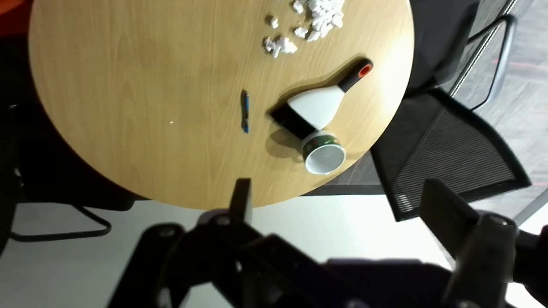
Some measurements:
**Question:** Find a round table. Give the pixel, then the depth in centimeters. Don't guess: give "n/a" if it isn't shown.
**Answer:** (150,77), 75 cm

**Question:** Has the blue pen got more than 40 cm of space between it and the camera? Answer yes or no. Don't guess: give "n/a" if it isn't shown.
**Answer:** yes

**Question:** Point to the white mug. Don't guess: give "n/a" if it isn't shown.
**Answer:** (324,159)

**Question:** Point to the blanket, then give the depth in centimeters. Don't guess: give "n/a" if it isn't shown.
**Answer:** n/a

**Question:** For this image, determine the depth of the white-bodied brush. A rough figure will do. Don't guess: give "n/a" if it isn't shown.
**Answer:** ~87 cm

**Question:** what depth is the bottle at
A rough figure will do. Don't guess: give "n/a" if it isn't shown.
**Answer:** n/a

